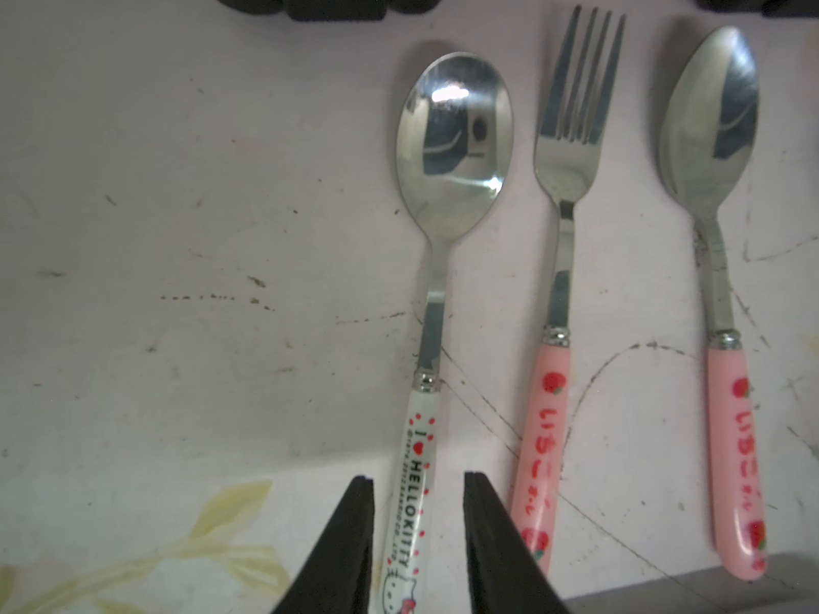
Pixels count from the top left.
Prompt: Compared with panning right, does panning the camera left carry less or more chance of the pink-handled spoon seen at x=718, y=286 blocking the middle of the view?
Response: Less

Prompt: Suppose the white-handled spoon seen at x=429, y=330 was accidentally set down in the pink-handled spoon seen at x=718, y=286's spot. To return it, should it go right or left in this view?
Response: Left

